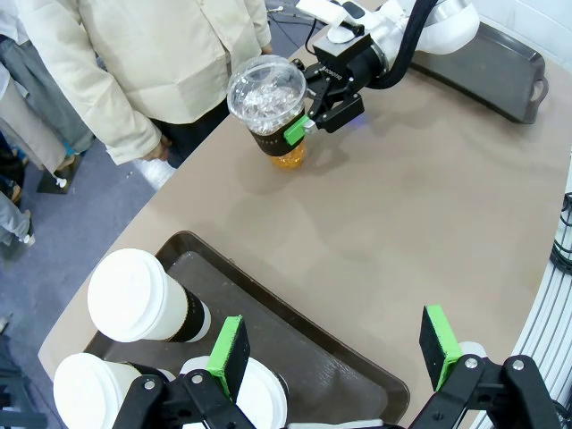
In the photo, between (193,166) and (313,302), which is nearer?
(313,302)

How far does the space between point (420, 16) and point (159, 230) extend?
1.565ft

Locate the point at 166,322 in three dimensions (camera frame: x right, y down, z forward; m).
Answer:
(-0.114, 0.098, 0.285)

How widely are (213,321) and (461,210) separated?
0.390m

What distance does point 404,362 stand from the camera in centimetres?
36.5

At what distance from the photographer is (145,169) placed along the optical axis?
1642 mm

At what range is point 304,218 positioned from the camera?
46.3 cm

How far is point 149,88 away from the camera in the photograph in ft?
1.838

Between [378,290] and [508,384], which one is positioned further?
[378,290]

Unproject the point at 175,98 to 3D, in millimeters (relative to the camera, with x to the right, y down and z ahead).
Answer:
(-218, -239, 588)

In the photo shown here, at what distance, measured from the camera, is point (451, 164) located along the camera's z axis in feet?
1.519

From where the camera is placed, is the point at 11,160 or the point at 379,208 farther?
the point at 11,160

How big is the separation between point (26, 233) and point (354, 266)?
2.087 meters

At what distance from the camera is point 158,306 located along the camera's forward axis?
26.7cm

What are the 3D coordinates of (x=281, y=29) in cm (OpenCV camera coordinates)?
(-3.4, -139.5, 209.6)

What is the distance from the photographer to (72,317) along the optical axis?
448 mm

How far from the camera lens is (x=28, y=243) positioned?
159.8cm

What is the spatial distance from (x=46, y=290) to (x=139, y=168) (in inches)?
35.45

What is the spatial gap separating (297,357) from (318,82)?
364mm

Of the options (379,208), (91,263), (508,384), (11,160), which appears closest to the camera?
(508,384)

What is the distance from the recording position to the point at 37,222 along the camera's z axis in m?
1.643

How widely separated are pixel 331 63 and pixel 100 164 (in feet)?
5.855

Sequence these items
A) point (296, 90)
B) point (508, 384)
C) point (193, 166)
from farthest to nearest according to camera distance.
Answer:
point (193, 166)
point (296, 90)
point (508, 384)
